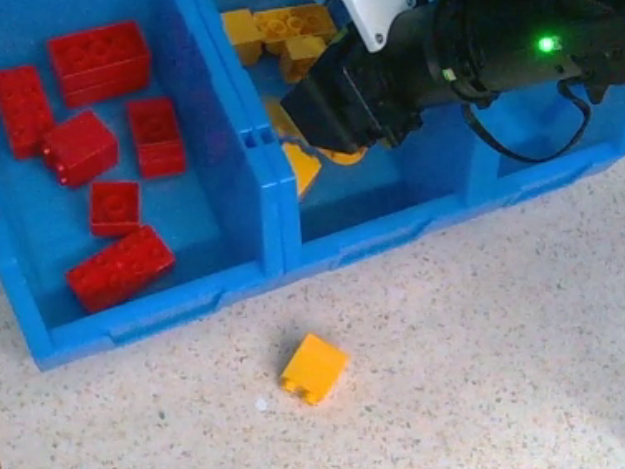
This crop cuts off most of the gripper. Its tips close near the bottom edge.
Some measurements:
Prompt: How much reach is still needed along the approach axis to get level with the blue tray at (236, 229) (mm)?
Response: 309 mm

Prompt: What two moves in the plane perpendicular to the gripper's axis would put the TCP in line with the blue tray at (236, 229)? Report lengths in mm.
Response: left: 52 mm, then down: 123 mm

